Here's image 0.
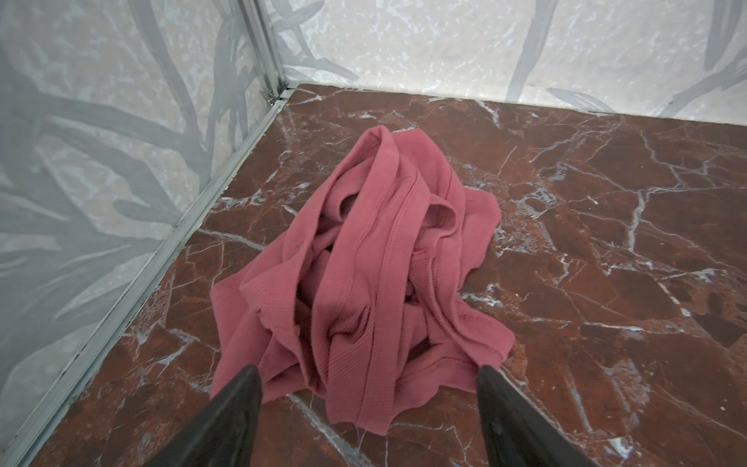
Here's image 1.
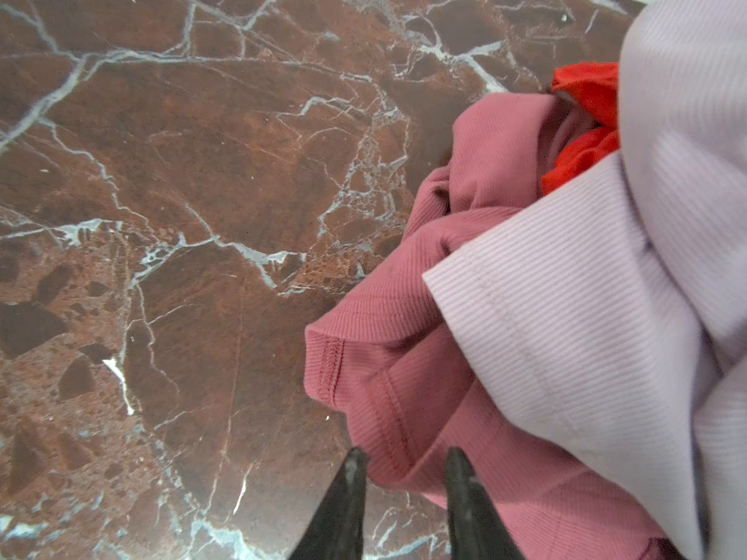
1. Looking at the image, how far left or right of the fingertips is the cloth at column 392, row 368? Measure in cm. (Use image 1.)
0.2 left
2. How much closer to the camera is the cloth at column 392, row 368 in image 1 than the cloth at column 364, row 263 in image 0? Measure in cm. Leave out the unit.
7.7
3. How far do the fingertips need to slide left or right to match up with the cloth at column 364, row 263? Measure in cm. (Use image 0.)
0.4 left
